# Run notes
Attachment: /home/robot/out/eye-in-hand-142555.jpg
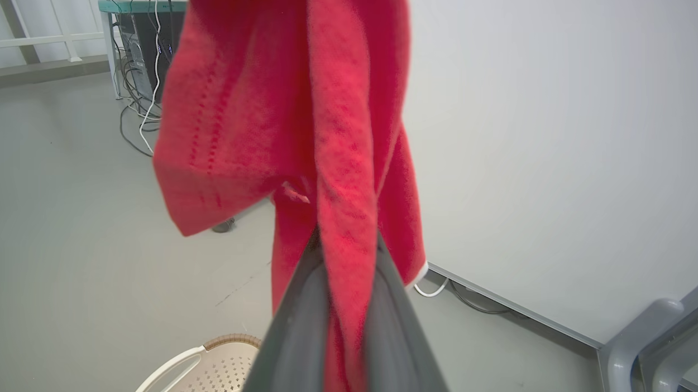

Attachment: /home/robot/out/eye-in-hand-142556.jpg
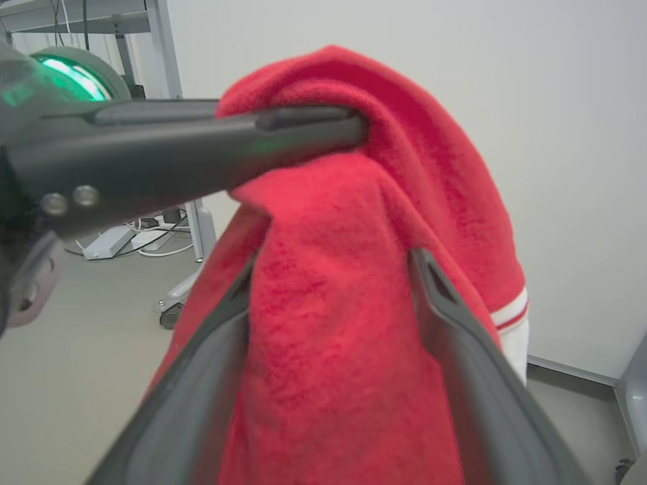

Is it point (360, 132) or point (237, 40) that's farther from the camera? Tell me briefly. Ranking point (360, 132) and point (237, 40) by depth, the farther comes out as point (237, 40).
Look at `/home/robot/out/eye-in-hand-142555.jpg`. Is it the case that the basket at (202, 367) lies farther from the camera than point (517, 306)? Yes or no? no
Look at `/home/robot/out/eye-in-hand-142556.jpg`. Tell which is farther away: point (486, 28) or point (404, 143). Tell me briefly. Between point (404, 143) and point (486, 28), the one that lies farther from the camera is point (486, 28).
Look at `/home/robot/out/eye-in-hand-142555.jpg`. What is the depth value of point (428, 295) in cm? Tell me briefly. Point (428, 295) sits 67 centimeters from the camera.
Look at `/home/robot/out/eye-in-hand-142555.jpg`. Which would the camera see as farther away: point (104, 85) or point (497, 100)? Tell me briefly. Comparing how far point (104, 85) and point (497, 100) are from the camera, the farther is point (104, 85).
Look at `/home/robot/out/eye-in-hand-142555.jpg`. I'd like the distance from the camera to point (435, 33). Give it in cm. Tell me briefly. The z-distance from the camera to point (435, 33) is 43 centimeters.
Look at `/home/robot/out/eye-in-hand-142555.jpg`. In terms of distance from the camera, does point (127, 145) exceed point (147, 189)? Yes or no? yes
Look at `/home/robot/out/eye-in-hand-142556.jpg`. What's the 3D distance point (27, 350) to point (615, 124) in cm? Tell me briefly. Straight-line distance, point (27, 350) to point (615, 124): 119 centimeters.
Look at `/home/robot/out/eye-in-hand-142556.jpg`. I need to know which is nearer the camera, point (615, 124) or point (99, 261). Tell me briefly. Of point (615, 124) and point (99, 261), the lower depth value goes to point (615, 124).
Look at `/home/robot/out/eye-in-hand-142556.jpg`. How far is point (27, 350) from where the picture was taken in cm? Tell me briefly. From the lens, point (27, 350) is about 76 centimeters away.
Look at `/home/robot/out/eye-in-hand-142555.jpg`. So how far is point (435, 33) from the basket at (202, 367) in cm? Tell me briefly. The 3D distance between point (435, 33) and the basket at (202, 367) comes to 62 centimeters.
